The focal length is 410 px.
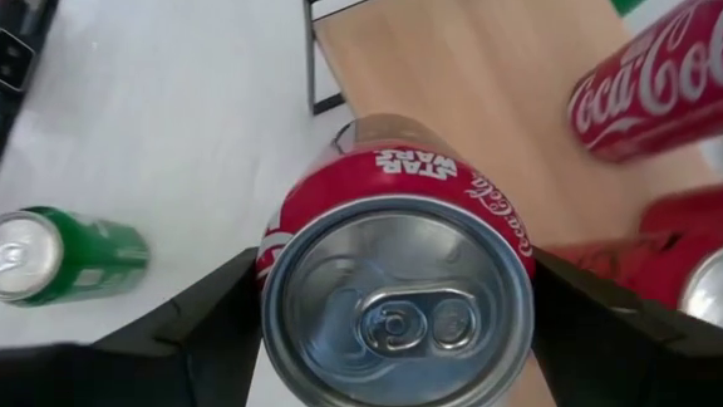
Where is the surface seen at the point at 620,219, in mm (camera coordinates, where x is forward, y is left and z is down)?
(264, -166, 10)

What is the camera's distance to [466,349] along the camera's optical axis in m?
0.087

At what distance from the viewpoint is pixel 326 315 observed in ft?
0.281

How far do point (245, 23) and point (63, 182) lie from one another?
23.5 cm

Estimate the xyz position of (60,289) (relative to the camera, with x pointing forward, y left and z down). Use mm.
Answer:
(253, 192, 55)

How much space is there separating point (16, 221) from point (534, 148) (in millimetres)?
329

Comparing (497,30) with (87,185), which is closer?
(497,30)

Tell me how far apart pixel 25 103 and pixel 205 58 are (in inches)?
6.87

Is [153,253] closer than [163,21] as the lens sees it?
Yes

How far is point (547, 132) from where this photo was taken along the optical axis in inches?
10.63

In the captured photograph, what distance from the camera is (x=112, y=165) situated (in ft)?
1.244

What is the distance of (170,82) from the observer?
39.9 centimetres

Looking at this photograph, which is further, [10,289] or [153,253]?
[153,253]

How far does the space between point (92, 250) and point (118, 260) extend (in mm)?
36

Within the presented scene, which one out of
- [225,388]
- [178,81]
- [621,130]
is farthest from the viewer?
[178,81]

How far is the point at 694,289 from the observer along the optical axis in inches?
4.87

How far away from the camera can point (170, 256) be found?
37.1 centimetres

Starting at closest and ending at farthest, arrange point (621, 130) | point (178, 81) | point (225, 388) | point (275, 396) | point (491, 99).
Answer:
point (225, 388) → point (621, 130) → point (491, 99) → point (275, 396) → point (178, 81)

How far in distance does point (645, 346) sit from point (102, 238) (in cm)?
32.0

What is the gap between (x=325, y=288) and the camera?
85mm

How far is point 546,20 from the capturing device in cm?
28.4

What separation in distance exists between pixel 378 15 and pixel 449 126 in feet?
0.285

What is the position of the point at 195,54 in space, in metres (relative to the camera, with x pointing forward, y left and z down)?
(0.406, 0.168, -0.150)
